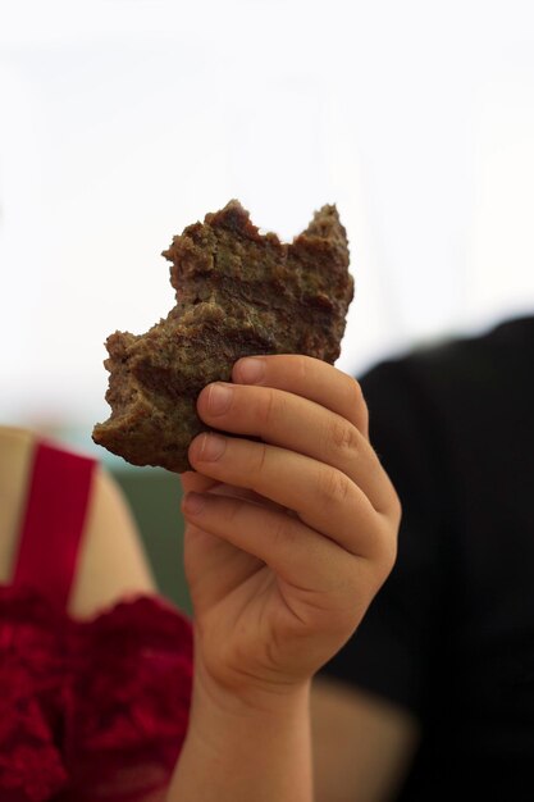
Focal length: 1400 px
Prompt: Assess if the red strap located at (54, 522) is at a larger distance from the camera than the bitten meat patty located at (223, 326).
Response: yes

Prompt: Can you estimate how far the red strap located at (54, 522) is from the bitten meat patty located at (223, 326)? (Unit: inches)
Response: 8.4 in

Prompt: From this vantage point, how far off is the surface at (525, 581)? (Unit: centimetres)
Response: 54.6 cm

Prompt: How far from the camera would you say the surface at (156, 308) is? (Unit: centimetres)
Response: 38.9 cm

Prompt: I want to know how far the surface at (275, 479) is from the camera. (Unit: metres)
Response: 0.375 m

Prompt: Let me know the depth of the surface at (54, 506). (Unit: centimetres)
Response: 56.7 cm

